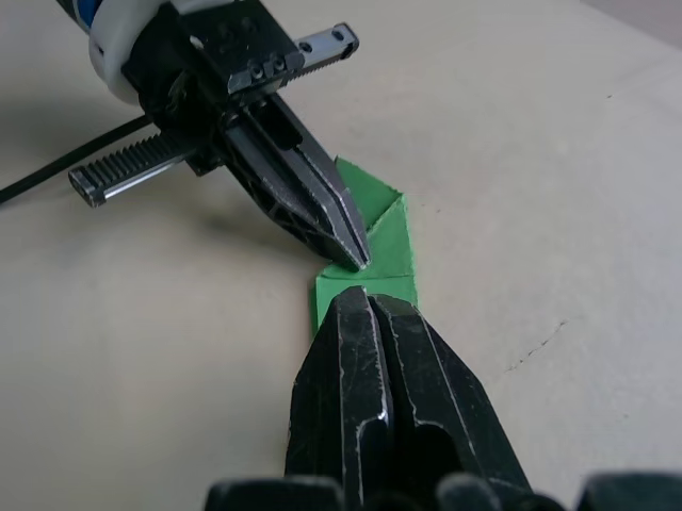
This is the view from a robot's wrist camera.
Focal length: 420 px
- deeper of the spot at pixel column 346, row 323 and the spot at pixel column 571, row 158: spot at pixel column 571, row 158
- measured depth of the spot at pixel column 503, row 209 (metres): 0.173
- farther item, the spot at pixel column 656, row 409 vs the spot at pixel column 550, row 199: spot at pixel column 550, row 199
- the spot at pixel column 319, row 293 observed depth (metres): 0.154
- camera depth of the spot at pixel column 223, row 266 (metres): 0.168
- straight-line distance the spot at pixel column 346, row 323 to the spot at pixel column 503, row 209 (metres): 0.123
